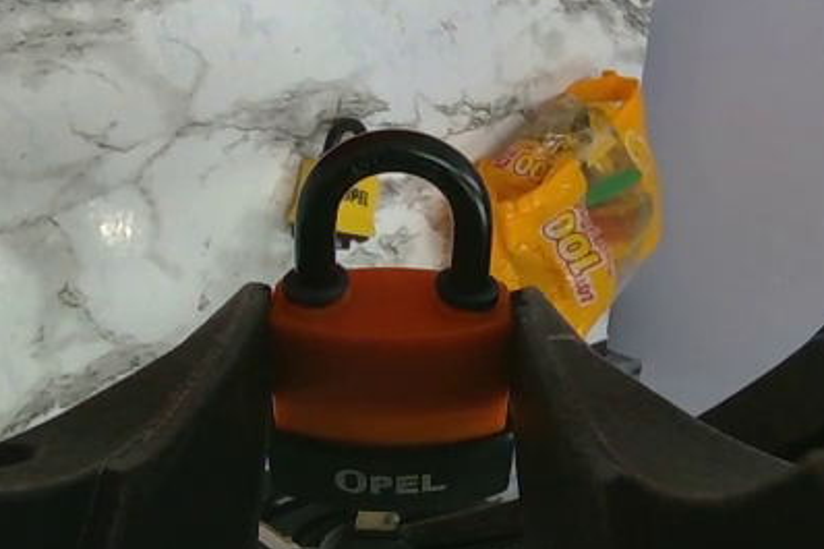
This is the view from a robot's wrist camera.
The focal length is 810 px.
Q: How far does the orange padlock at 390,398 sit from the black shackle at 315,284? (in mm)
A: 22 mm
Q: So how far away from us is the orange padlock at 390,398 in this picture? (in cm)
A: 13 cm
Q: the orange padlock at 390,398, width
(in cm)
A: 4 cm
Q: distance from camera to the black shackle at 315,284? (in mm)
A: 134 mm
